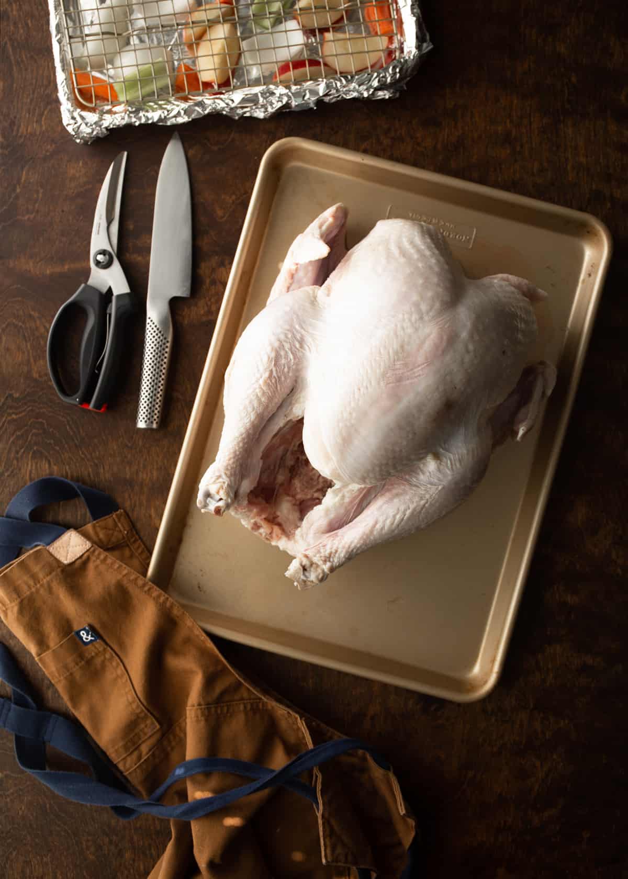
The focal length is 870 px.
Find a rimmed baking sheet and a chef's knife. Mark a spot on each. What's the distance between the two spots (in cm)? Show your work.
Rimmed baking sheet: pixel (430, 568), depth ≈ 82.9 cm
Chef's knife: pixel (165, 277), depth ≈ 82.8 cm
Offset in the image plane ≈ 37.4 cm
Depth offset = 82.9 - 82.8 = 0.1 cm
Straight-line distance = sqrt(offset in the image plane^2 + depth offset^2) = sqrt(37.4^2 + 0.1^2) = 37.4 cm
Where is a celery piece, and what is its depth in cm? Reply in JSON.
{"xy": [143, 82], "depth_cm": 81.1}
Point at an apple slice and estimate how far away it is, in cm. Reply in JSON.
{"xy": [355, 51], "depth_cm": 80.5}
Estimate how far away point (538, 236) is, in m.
0.827
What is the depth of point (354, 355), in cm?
65.6
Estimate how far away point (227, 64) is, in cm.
80.9
